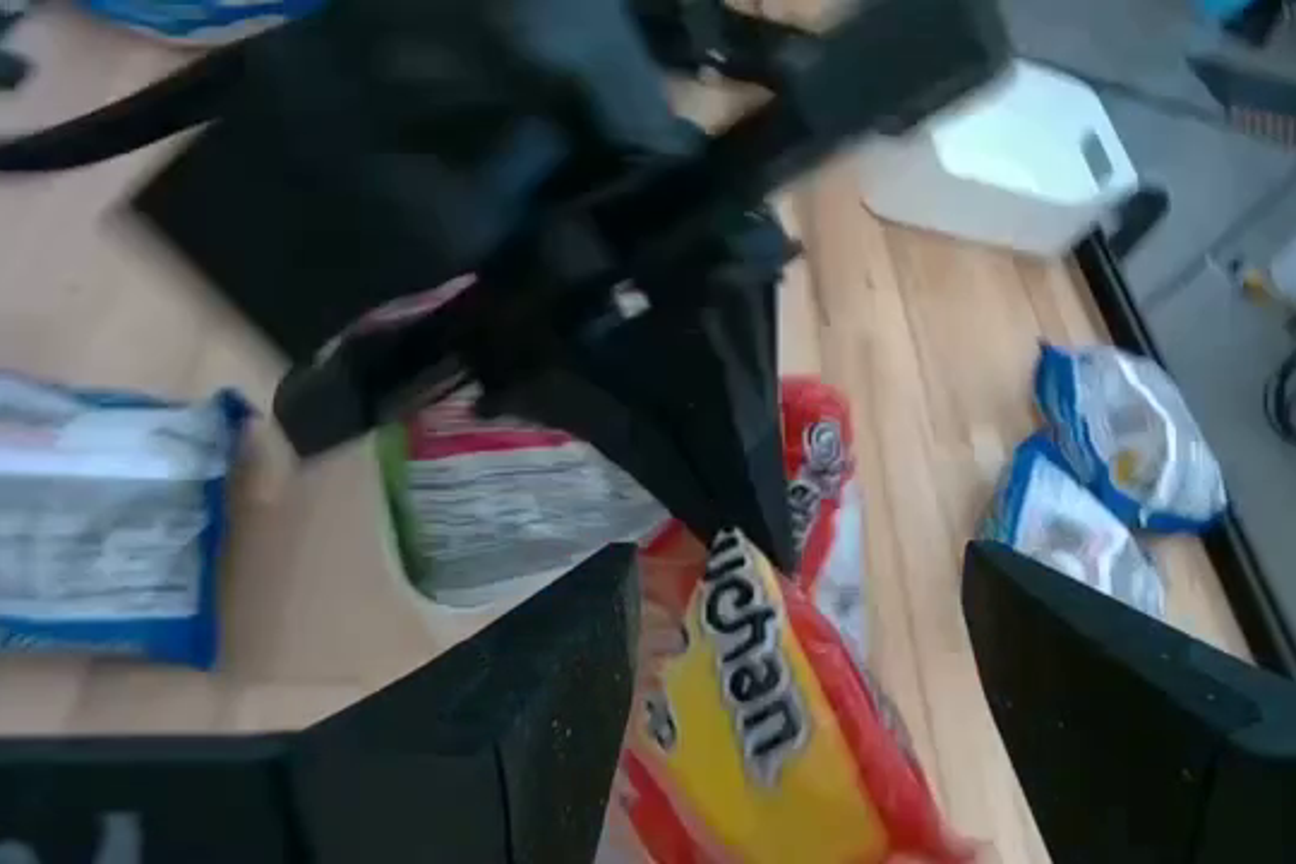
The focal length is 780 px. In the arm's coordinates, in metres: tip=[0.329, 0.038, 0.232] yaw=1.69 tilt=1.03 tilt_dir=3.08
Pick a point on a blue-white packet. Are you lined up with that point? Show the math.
Blue-white packet: at (102, 459)
Going straight down, the gripper lands at: (701, 701)
Gap right in the image: about -0.192 m
Gap up in the image: about 0.110 m
Image right, in the arm's axes = (cos(yaw), sin(yaw)) = (cos(1.69), sin(1.69)) = (-0.119, 0.993)
Image up, in the arm's axes = (-sin(yaw), cos(yaw)) = (-0.993, -0.119)
Move = gap right * image right + gap up * image up = -0.192 * (-0.119, 0.993) + 0.110 * (-0.993, -0.119) = (-0.086, -0.204) m
New position = tip + move = (0.329, 0.038) + (-0.086, -0.204) = (0.243, -0.166) m
Distance to move = sqrt((-0.086)^2 + (-0.204)^2) = 0.221 m
Lined up (within 0.02 m)? 0.221 >= 0.02, so no
